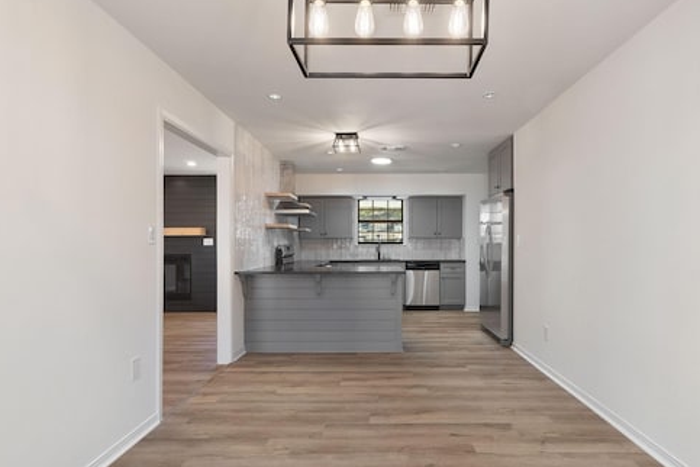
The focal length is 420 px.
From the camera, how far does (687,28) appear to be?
82.3 inches

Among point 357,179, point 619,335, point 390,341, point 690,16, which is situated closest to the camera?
point 690,16

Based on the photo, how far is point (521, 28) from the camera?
8.12 ft

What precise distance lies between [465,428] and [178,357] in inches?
131

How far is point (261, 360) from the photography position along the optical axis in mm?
4554

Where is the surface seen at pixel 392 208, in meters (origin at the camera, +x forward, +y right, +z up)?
(8.34, 0.87, 0.50)

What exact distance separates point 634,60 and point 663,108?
0.47 metres

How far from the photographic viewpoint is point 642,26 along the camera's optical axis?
95.3 inches

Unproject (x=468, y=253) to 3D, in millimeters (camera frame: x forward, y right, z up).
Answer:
(7835, 2291, -382)

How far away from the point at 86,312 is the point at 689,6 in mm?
3541

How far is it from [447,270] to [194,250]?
4776 mm

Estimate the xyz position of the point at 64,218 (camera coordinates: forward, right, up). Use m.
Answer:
(2.18, -1.40, 0.07)

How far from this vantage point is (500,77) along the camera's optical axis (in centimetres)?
320

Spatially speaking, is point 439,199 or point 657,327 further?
point 439,199

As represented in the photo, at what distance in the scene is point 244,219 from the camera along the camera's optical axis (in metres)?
4.89

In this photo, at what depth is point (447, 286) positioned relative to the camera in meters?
7.76

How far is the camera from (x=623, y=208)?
2.62 m

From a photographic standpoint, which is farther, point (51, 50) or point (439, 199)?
point (439, 199)

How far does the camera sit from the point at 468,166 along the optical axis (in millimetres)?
6950

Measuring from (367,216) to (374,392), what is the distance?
5100 millimetres

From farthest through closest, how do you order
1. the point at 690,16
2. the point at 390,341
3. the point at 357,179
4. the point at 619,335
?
1. the point at 357,179
2. the point at 390,341
3. the point at 619,335
4. the point at 690,16

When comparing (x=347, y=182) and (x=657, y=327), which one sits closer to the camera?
(x=657, y=327)

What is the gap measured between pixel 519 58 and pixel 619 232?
4.52ft
